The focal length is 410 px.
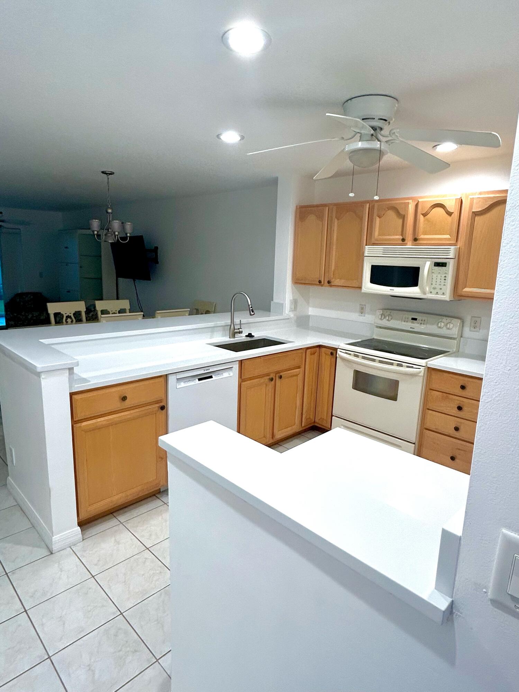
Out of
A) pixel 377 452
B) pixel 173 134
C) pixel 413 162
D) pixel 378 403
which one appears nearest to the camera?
pixel 377 452

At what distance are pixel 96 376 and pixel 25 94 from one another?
149 centimetres

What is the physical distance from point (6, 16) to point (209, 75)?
766 millimetres

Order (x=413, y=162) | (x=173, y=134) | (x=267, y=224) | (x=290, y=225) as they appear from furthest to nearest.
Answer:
(x=267, y=224) > (x=290, y=225) > (x=173, y=134) > (x=413, y=162)

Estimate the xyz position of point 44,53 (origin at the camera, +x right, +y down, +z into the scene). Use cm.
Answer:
(-87, -118, 165)

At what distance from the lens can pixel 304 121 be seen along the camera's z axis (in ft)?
7.71

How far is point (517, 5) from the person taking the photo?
1.23 metres

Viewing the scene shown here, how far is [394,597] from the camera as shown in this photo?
0.72 meters

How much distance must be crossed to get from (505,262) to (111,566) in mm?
2262

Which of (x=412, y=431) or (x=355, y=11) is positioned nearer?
(x=355, y=11)

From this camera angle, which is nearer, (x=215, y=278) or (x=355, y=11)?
(x=355, y=11)

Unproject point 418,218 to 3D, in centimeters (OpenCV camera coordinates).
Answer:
(121, -96, 310)

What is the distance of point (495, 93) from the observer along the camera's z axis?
1.88 meters

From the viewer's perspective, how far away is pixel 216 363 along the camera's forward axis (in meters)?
2.79

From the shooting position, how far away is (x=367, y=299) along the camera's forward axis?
12.7 feet

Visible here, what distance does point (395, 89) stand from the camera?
6.16 feet

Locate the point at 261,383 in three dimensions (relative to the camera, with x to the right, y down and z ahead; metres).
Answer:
(0.01, 0.29, 3.17)

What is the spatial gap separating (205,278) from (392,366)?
10.5 ft

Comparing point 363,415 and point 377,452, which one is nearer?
point 377,452

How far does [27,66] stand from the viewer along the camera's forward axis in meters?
1.77

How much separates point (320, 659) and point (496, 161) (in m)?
3.29

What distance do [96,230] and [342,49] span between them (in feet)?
11.9

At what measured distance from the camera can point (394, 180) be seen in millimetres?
3523
